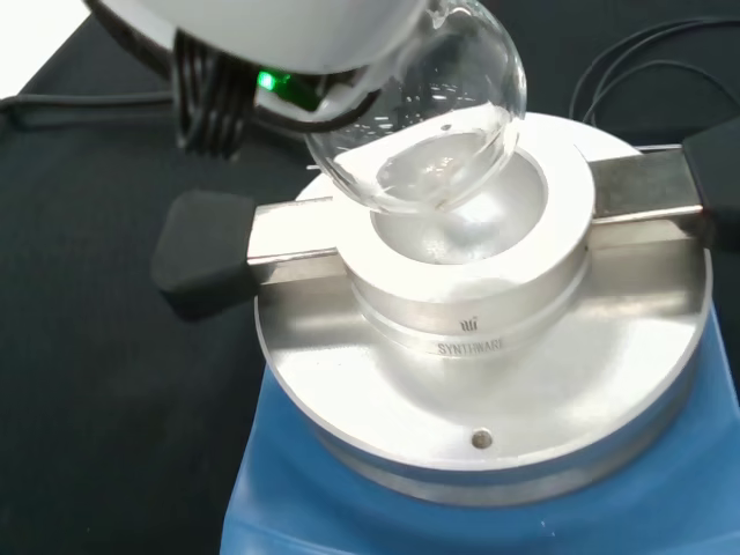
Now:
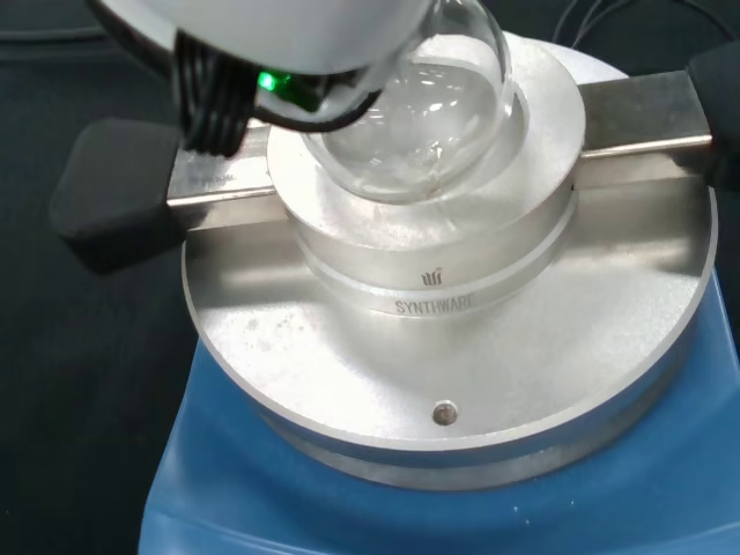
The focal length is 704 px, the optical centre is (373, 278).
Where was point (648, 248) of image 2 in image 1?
[652, 298]
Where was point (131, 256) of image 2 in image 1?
[215, 306]
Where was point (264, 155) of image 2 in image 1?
[327, 222]
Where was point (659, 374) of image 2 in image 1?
[664, 406]
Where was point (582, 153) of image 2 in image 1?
[593, 220]
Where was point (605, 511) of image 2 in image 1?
[620, 525]
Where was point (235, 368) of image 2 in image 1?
[303, 400]
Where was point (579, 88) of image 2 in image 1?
[589, 165]
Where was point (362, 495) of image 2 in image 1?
[410, 511]
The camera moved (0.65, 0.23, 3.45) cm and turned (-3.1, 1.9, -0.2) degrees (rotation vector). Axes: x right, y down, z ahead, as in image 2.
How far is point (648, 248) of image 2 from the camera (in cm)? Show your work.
Same point in image 1: (652, 298)
Lens distortion: small
Corrected for the turn = (652, 298) rotated by (3.1, -1.9, 0.2) degrees = (625, 261)
Shift in x = 625 - 648 = -23 px
Pixels from centre = 625 - 373 = 252 px
Depth = (focal length * move right - pixels from centre * move ahead) / shift = (704 * 0.65 - 252 * 3.45) / (-23) = (457.6 - 869.4) / (-23) = -411.8 / (-23) = 17.9 cm
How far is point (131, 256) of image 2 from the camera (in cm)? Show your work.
Same point in image 1: (215, 306)
Lens distortion: small
Corrected for the turn = (215, 306) rotated by (3.1, -1.9, 0.2) degrees = (190, 267)
Shift in x = 190 - 131 = 59 px
Pixels from centre = 190 - 373 = -183 px
Depth = (focal length * move right - pixels from centre * move ahead) / shift = (704 * 0.65 - (-183) * 3.45) / 59 = (457.6 - (-631.35)) / 59 = 1088.95 / 59 = 18.5 cm
